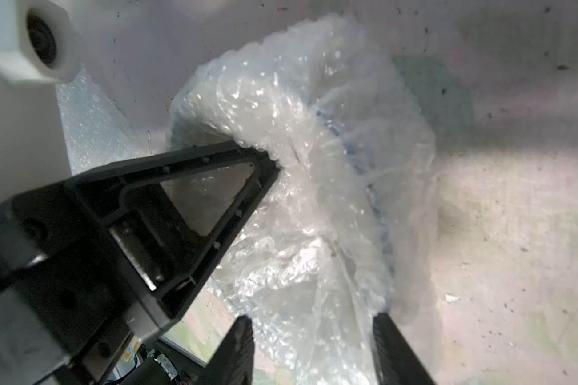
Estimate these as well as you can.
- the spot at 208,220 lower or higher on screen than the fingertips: higher
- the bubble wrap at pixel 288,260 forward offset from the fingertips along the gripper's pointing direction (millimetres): 41
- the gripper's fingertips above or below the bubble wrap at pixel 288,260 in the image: below
